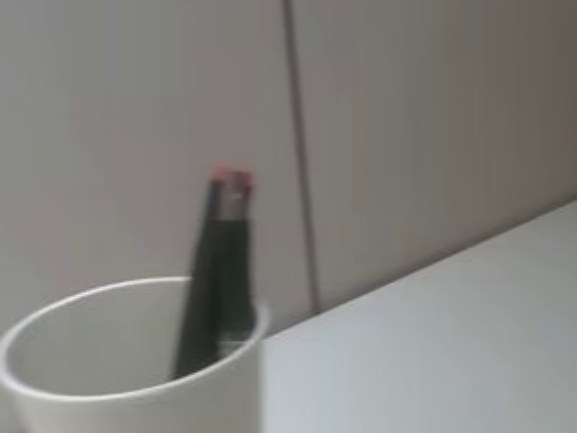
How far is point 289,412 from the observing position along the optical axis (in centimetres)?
40.0

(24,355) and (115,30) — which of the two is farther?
(115,30)

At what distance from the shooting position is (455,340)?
462 mm

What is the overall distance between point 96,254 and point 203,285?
0.165 meters

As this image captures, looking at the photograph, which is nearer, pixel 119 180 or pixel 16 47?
pixel 16 47

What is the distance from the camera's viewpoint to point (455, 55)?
0.559m

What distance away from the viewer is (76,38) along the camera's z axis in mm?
384

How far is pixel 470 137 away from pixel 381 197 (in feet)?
0.324

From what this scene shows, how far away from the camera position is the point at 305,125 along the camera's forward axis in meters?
0.484

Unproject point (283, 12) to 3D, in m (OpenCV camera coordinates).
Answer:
(-0.002, -0.115, 0.457)

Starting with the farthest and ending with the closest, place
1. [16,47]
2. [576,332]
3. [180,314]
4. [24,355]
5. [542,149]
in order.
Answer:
1. [542,149]
2. [576,332]
3. [16,47]
4. [180,314]
5. [24,355]

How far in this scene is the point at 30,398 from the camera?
0.724ft

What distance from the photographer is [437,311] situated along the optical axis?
50.2 cm

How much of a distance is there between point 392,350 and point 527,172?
10.45 inches

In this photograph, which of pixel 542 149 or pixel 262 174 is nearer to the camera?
pixel 262 174

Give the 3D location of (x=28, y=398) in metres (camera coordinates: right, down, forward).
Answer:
(-0.076, 0.053, 0.221)

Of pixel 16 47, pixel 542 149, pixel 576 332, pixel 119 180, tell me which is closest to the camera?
pixel 16 47

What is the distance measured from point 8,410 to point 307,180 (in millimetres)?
224

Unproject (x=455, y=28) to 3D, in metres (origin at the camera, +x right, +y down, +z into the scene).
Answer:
(0.117, -0.130, 0.552)

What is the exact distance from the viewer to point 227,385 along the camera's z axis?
0.752ft

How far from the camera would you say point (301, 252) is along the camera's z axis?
50.3 centimetres

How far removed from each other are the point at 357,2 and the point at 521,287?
219 mm

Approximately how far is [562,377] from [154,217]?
0.795 feet
